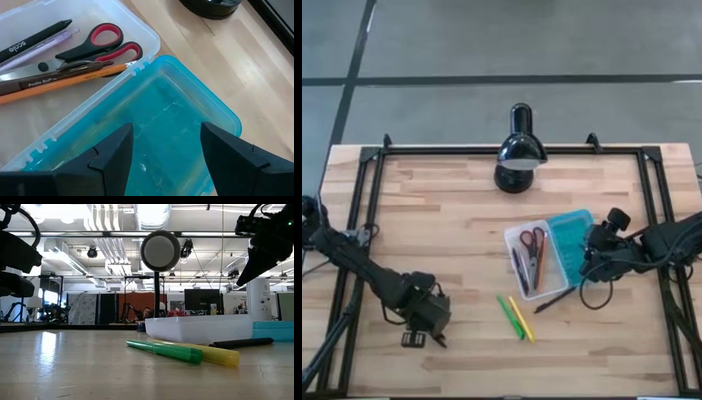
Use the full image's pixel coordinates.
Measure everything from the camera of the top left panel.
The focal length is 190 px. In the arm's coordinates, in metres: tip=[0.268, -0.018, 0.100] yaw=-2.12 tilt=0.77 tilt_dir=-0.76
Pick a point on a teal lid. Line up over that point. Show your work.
Teal lid: pixel (142, 130)
Where the gripper would land: (144, 155)
Offset right in the picture ≈ -0.003 m
Offset up in the picture ≈ 0.028 m
Picture right, in the arm's axes = (cos(yaw), sin(yaw)) = (cos(-2.12), sin(-2.12)) = (-0.522, -0.853)
Picture up, in the arm's axes = (-sin(yaw), cos(yaw)) = (0.853, -0.522)
Move = offset right · picture right + offset up · picture up = -0.003 · (-0.522, -0.853) + 0.028 · (0.853, -0.522) = (0.025, -0.012) m
New position = tip + move = (0.268, -0.018) + (0.025, -0.012) = (0.293, -0.030) m
Distance to move = √(0.025² + (-0.012)²) = 0.028 m
Lined up to begin with (within 0.02 m)? 0.028 ≥ 0.02, so no
